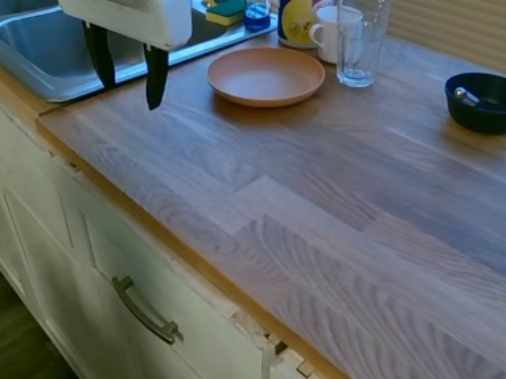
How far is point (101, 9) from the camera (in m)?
0.614
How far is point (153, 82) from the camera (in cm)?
63.0
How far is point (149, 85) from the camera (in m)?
0.632
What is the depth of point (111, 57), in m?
0.686
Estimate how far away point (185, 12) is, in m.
0.570
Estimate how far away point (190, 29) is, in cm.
58.4
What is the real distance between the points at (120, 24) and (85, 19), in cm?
7.9
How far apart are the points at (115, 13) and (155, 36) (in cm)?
6.4
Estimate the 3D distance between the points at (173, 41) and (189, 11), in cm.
3.9
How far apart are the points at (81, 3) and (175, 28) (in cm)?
15.0
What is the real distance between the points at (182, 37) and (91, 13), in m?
0.134
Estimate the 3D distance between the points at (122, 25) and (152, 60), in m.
0.052
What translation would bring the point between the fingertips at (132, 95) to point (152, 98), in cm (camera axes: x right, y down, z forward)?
3.5, 0.5, -4.0
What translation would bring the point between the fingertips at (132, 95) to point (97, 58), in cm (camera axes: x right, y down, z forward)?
-4.4, -4.8, -0.8
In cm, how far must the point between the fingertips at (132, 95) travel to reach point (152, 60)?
9.4
